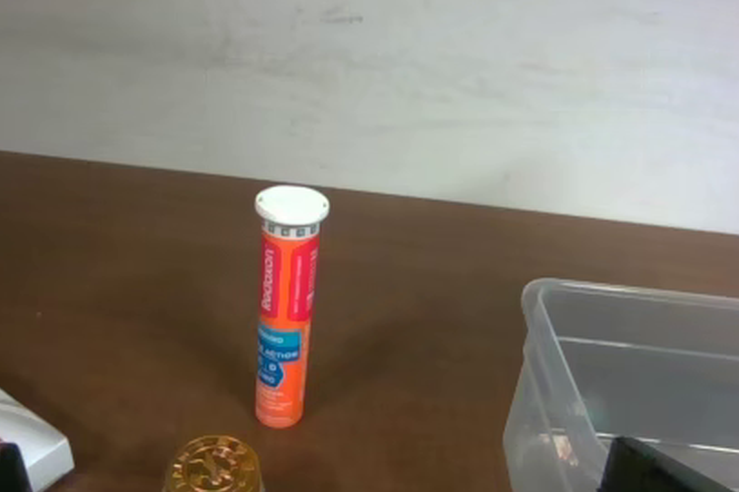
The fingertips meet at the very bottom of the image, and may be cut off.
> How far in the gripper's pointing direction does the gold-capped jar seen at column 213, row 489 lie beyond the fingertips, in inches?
4.0 inches
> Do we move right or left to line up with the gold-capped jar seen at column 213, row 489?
left
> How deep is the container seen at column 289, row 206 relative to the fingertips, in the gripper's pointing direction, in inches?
7.5 inches
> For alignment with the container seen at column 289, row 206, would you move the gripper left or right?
left
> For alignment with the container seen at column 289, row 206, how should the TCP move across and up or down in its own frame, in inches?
0.6 inches left, 1.0 inches down
